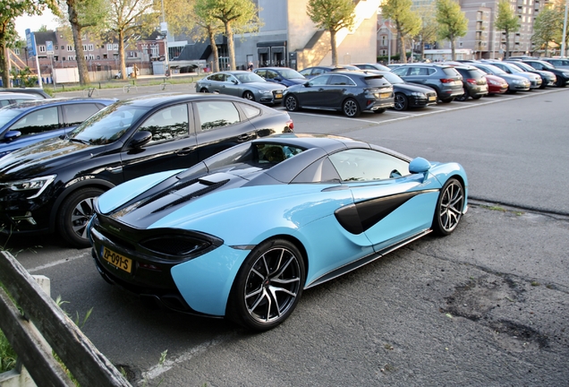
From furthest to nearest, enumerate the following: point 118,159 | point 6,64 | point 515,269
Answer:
point 6,64
point 118,159
point 515,269

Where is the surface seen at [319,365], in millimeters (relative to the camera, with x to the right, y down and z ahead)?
(240, 1166, 3301)

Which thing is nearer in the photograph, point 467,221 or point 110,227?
point 110,227

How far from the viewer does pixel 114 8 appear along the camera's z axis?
4694cm

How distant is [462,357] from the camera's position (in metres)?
3.38

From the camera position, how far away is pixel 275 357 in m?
3.40

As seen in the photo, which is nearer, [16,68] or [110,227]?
[110,227]

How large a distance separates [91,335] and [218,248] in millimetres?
1293

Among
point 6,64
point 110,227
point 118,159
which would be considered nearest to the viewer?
point 110,227

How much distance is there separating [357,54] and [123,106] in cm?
5770

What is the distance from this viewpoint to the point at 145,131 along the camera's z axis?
6.17 meters

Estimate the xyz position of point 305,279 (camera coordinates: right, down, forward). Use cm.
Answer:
(17, 71, 396)

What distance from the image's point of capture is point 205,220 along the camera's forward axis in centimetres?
349

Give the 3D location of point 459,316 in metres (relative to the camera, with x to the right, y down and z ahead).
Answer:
(1.42, 1.00, 3.93)

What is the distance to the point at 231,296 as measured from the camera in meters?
3.47

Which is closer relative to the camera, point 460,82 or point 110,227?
point 110,227

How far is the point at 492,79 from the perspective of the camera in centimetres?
2428

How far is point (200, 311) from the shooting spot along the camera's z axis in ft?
11.3

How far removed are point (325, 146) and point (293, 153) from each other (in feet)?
0.99

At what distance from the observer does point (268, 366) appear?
10.8 ft

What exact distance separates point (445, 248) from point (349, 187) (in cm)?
171

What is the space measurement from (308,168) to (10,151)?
18.7ft

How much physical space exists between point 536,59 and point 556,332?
3475 centimetres
